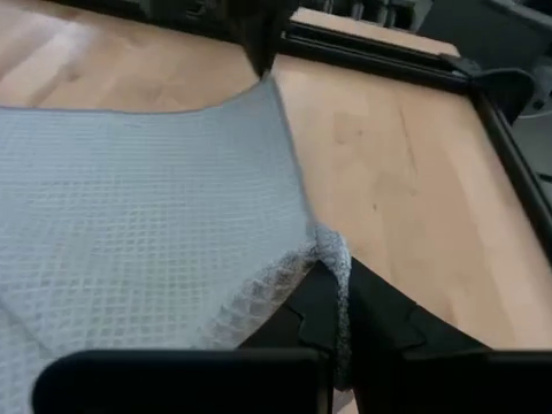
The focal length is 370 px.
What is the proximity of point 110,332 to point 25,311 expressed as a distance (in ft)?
0.162

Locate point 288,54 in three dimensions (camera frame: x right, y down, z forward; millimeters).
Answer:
(17, -209, 510)

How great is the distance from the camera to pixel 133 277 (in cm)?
24.4

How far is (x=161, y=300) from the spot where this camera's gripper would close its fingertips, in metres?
0.160

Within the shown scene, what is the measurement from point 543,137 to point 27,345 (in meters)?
2.826

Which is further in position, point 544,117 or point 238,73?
point 544,117

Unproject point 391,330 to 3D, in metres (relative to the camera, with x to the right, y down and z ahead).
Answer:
(0.020, 0.021, 0.063)

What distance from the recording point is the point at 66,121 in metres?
0.336

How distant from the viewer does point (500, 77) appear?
1.648 ft

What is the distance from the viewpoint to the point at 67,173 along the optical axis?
0.296 metres

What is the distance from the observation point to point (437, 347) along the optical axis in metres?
0.056

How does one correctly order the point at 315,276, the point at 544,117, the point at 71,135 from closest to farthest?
the point at 315,276 → the point at 71,135 → the point at 544,117

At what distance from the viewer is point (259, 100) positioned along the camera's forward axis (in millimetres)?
417

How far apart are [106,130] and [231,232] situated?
15.6cm

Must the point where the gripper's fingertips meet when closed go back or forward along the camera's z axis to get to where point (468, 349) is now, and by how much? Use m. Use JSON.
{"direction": "back", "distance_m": 0.053}

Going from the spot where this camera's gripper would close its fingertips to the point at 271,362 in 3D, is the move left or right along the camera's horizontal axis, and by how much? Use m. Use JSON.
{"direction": "left", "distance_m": 0.017}

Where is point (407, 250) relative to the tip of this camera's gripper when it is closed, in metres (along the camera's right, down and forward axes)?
(0.096, 0.018, 0.204)

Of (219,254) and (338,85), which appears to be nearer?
(219,254)

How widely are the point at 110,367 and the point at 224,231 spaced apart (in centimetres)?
24.3

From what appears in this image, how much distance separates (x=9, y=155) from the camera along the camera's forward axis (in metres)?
0.298

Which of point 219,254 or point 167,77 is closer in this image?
point 219,254

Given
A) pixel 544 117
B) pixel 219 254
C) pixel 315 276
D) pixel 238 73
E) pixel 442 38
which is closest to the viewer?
pixel 315 276

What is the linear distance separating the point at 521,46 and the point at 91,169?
193.4cm

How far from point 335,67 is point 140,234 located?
0.371 m

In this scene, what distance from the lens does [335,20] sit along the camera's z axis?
0.612m

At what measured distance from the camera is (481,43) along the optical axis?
1669 mm

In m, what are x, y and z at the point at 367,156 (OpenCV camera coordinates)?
(0.097, -0.053, 0.391)
